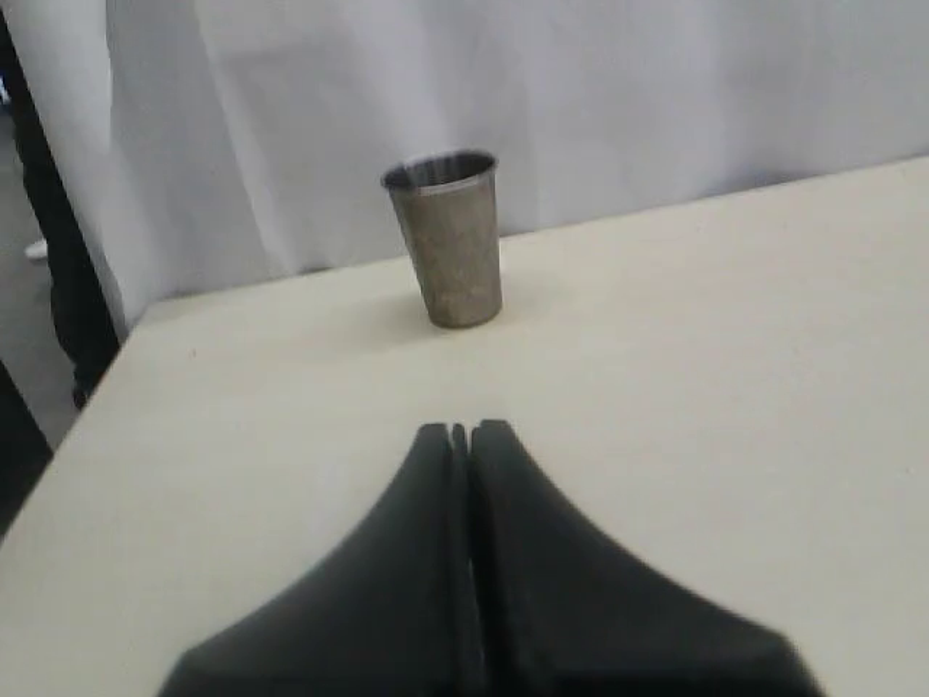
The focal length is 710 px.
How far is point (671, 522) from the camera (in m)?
0.352
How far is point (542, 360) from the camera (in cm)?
49.0
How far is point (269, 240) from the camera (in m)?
0.660
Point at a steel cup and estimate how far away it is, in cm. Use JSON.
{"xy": [447, 237], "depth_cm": 50.0}
